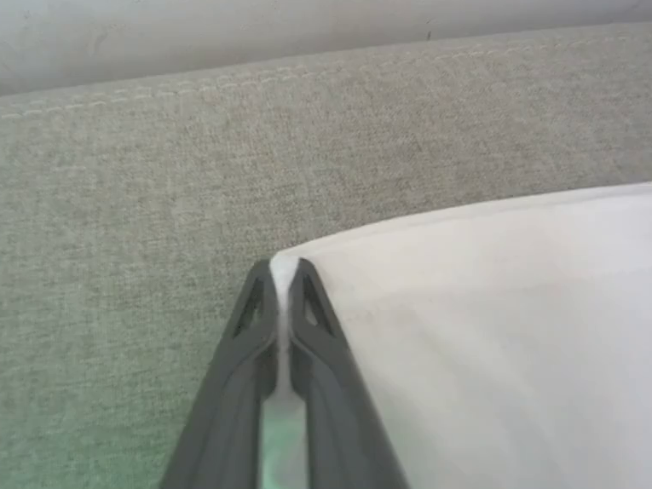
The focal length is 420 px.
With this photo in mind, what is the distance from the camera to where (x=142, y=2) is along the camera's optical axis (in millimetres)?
181

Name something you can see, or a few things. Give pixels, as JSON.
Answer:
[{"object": "garment", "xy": [591, 341]}]

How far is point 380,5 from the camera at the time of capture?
0.704 ft

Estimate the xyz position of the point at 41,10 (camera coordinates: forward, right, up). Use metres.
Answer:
(0.174, -0.132, 0.108)

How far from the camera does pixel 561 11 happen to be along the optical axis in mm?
246

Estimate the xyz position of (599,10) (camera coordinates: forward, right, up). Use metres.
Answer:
(0.251, 0.169, 0.144)

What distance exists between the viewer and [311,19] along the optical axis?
0.216 m

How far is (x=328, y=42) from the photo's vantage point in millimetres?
239

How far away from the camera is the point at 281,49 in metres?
0.239

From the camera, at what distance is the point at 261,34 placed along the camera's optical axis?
0.729 feet

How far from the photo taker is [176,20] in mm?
198
